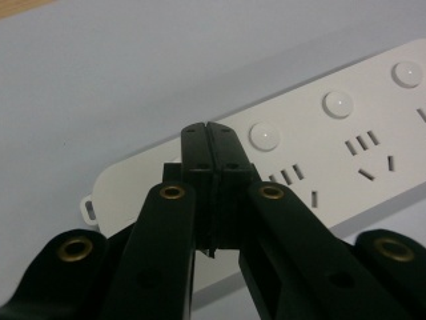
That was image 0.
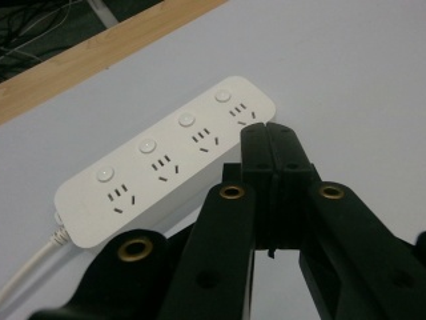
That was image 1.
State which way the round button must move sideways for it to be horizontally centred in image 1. right
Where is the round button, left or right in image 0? right
